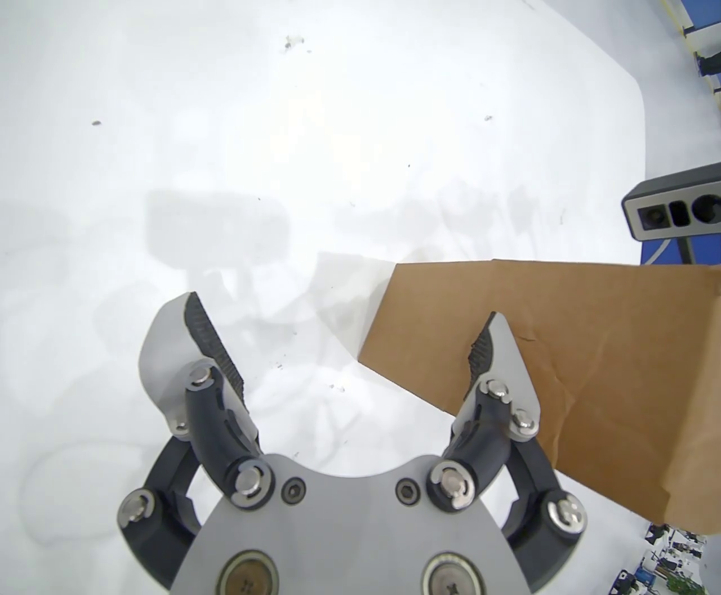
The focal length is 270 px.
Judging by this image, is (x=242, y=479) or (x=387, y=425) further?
(x=387, y=425)

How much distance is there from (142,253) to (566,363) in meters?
0.188

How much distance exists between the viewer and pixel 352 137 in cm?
17.2

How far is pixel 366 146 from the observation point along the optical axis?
6.98 inches

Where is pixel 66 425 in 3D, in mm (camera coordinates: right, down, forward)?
(-135, 57, 117)

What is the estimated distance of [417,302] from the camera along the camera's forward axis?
168 millimetres

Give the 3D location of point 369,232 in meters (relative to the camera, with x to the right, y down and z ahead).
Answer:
(0.013, -0.050, 0.186)

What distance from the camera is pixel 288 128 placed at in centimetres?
15.2

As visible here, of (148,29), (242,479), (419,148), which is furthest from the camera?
(419,148)

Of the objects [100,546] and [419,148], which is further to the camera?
[419,148]

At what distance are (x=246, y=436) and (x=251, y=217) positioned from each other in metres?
0.116

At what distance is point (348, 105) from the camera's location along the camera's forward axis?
0.168 metres

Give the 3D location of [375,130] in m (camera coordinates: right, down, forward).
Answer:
(0.017, -0.118, 0.180)

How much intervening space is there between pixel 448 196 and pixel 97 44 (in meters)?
0.227

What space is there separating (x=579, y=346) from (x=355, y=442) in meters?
0.162

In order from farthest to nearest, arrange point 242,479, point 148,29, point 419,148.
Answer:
1. point 419,148
2. point 148,29
3. point 242,479

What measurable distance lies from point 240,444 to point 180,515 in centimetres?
2.5

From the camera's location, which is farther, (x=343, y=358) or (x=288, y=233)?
(x=343, y=358)

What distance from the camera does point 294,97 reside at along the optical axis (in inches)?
5.98

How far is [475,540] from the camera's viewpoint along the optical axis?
50 mm

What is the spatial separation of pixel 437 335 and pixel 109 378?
0.167 metres

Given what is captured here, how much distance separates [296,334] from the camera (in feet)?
0.562

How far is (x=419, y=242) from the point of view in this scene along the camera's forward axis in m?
0.209
